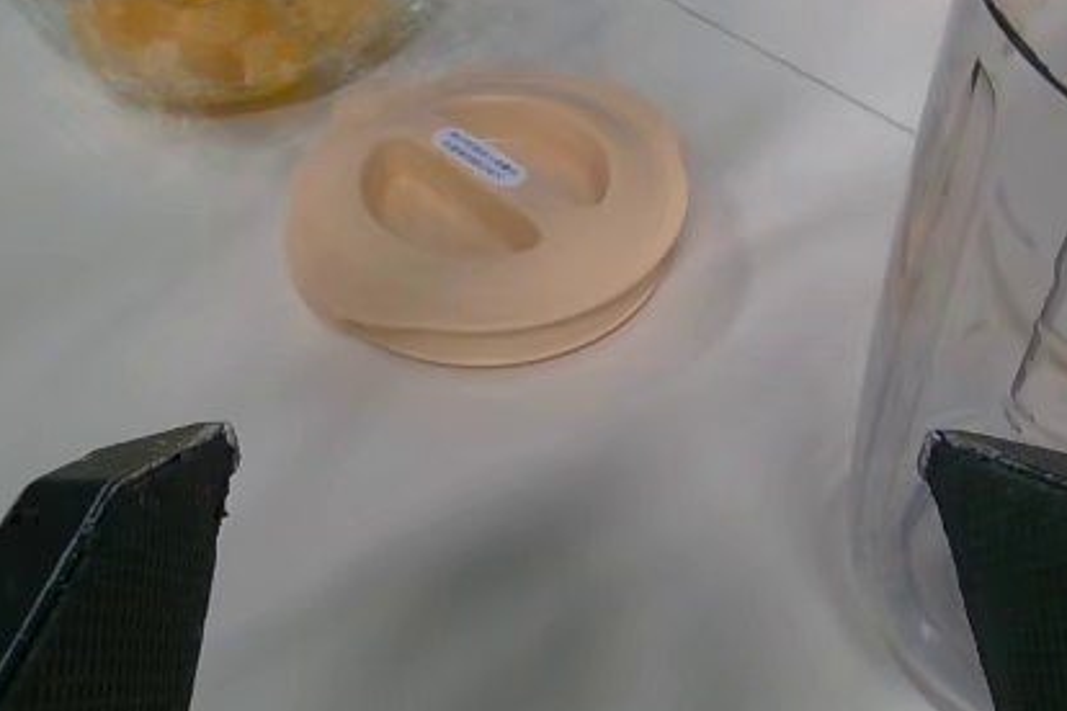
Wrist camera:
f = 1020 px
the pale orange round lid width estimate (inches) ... 4.9
